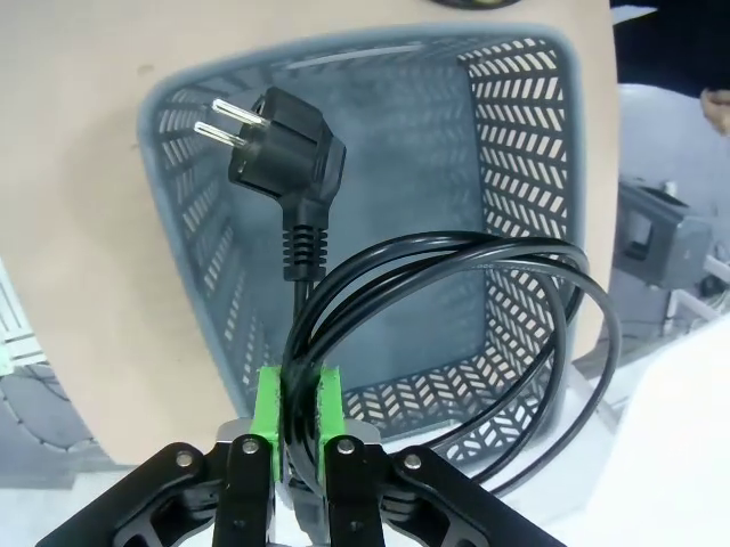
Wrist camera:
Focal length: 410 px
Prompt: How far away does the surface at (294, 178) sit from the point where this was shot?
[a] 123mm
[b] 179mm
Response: a

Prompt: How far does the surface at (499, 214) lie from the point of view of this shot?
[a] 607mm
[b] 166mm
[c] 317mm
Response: c

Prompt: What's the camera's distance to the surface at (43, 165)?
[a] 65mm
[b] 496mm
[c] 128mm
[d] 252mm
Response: d

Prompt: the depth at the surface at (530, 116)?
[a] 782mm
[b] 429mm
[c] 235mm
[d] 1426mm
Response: c

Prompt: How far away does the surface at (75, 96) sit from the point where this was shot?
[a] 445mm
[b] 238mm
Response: b

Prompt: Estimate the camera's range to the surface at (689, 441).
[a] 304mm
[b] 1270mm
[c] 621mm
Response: c

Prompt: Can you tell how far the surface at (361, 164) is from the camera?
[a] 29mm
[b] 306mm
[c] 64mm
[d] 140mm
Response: b

